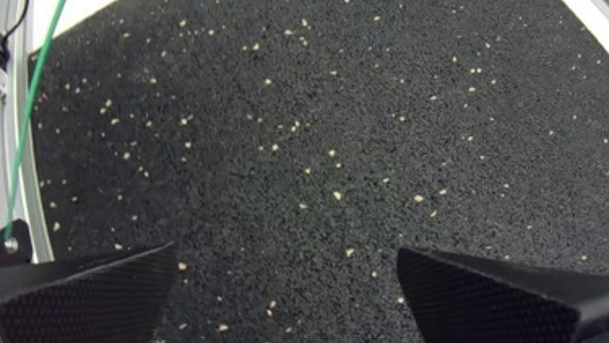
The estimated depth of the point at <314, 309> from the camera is 238 millimetres.
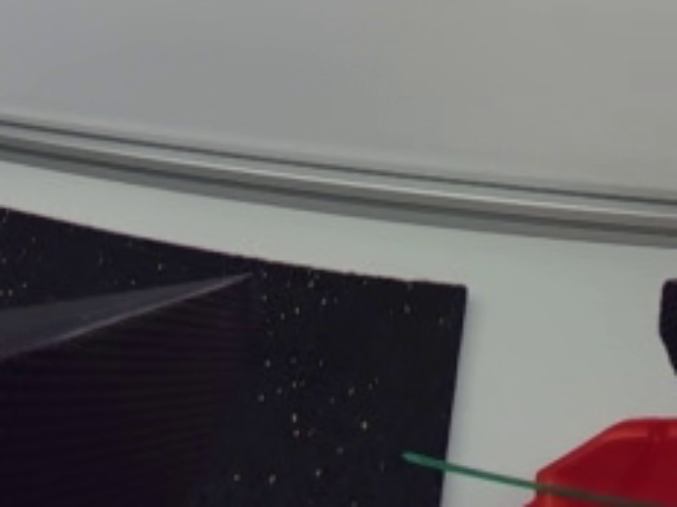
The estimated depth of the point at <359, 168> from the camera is 634 millimetres.
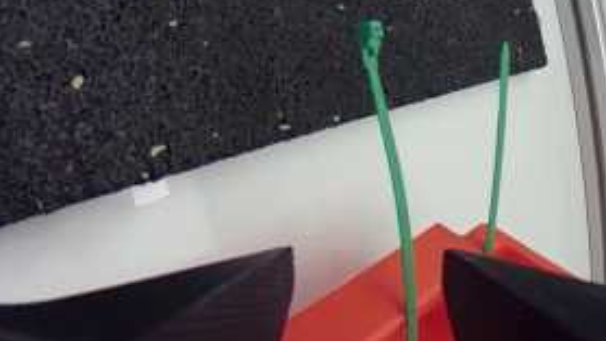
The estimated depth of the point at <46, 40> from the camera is 148 millimetres.
